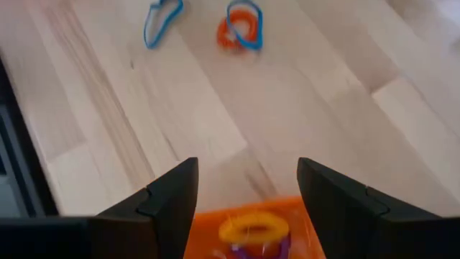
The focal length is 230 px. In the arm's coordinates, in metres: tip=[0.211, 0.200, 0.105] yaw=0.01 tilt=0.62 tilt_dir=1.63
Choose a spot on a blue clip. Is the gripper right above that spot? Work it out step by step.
Blue clip: at (253, 45)
Spot straight below the gripper: (244, 180)
Offset right in the picture ≈ 0.012 m
Offset up in the picture ≈ 0.149 m
Picture right, in the arm's axes = (cos(yaw), sin(yaw)) = (cos(0.01), sin(0.01)) = (1.000, 0.010)
Picture up, in the arm's axes = (-sin(yaw), cos(yaw)) = (-0.010, 1.000)
Move = offset right * picture right + offset up * picture up = 0.012 * (1.000, 0.010) + 0.149 * (-0.010, 1.000) = (0.011, 0.149) m
Target = tip + move = (0.211, 0.200) + (0.011, 0.149) = (0.222, 0.349) m
Distance to move = sqrt(0.011^2 + 0.149^2) = 0.149 m
Lined up (within 0.02 m)? 0.149 >= 0.02, so no
